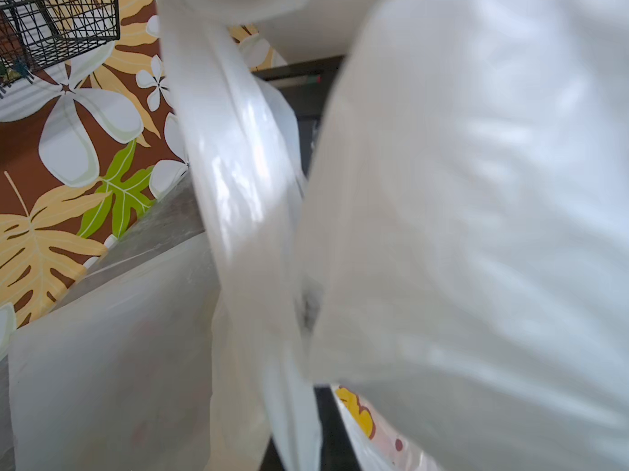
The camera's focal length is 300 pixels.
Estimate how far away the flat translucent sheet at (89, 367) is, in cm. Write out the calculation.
Actual size: about 24.1 cm
Opposite edges: (8, 367), (210, 367)
Size in the image = 210 - 8 = 202 px
Depth = focal length * actual size / size in the image = 300 * 24.1 / 202 = 35.8 cm
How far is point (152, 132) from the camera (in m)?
0.606
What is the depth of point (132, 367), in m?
0.349
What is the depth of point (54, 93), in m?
0.441
